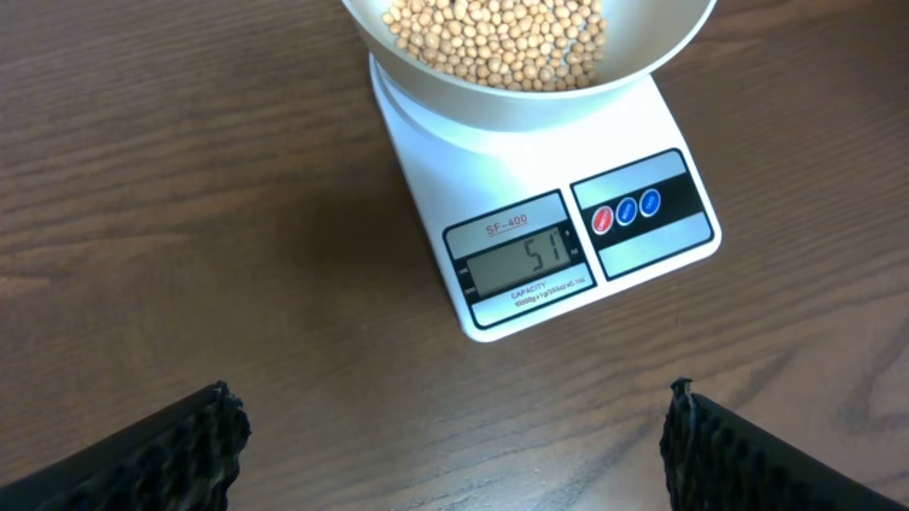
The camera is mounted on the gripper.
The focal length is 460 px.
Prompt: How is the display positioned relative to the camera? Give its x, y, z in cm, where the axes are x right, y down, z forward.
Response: (3.7, 0.1, 24.0)

